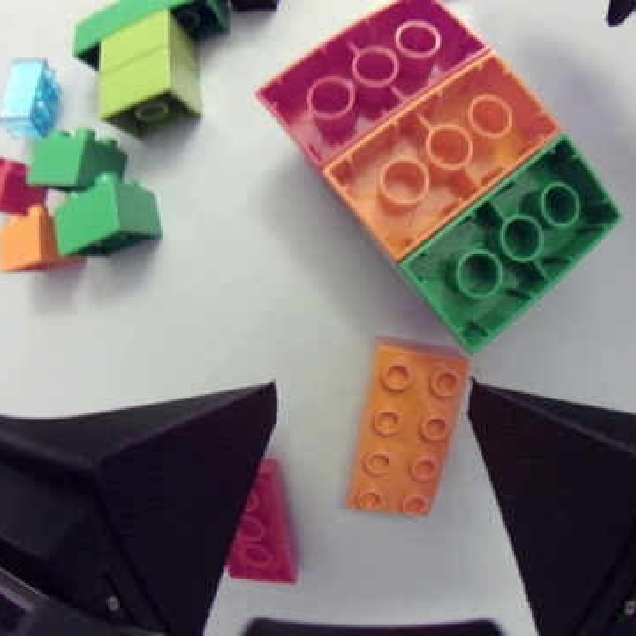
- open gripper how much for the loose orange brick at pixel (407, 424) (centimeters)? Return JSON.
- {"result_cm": 3.0}
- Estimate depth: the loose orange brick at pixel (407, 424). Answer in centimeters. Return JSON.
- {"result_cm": 12.9}
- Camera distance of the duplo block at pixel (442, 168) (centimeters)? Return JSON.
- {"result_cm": 10.1}
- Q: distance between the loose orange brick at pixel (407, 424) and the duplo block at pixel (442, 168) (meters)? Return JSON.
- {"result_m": 0.082}
